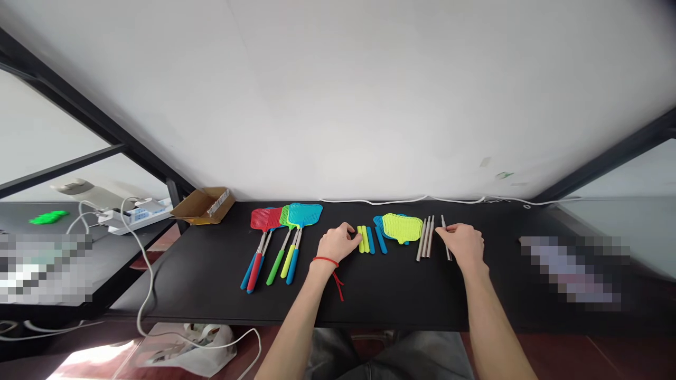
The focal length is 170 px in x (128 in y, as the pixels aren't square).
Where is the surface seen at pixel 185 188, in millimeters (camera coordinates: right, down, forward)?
(-494, -8, 533)

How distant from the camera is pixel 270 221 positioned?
1.681 feet

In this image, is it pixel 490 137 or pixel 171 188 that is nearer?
pixel 490 137

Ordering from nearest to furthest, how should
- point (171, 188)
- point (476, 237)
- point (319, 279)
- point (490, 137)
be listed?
point (319, 279), point (476, 237), point (490, 137), point (171, 188)

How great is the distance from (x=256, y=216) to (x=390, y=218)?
1.339 feet

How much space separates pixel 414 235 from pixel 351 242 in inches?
6.99

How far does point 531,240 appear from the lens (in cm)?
43.1

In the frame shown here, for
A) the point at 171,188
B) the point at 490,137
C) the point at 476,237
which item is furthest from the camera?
the point at 171,188

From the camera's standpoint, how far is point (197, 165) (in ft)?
1.614

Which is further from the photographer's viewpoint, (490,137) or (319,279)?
(490,137)

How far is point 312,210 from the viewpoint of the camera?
537 millimetres

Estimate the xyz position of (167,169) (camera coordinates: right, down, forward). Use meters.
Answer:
(-0.499, -0.078, 0.482)

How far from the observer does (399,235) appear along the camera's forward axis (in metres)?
0.437

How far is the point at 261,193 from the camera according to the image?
0.575m

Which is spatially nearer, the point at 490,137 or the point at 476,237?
the point at 476,237

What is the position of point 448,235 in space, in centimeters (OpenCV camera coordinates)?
(25.4, 14.2, 40.0)

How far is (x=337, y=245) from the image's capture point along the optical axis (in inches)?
14.46

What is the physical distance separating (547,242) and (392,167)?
0.452 metres

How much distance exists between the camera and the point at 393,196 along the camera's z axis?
559 millimetres

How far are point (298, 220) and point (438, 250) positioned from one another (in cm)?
38.6

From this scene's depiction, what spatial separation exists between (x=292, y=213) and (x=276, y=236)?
0.325ft

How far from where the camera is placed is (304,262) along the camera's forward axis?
1.314ft

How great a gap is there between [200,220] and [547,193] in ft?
3.630
